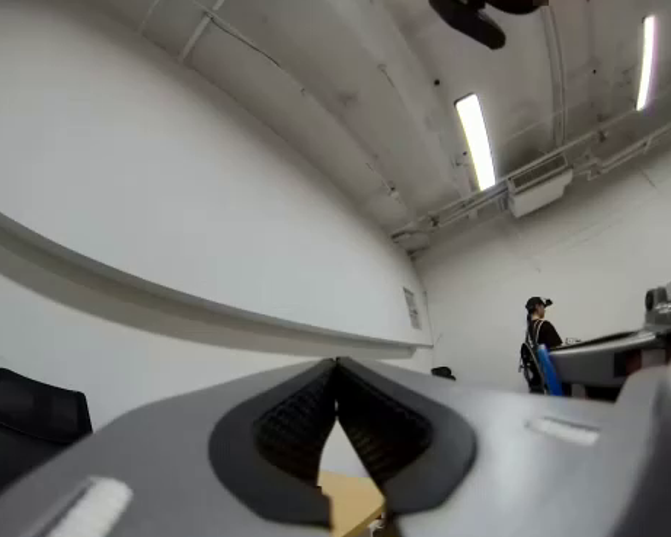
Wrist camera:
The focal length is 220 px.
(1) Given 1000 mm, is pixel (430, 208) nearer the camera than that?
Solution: No
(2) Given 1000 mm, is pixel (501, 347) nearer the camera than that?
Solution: No
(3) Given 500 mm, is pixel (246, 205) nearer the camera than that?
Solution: No
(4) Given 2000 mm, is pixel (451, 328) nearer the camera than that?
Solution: No
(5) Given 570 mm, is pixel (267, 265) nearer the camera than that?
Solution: No
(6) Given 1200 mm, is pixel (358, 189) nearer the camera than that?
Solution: No
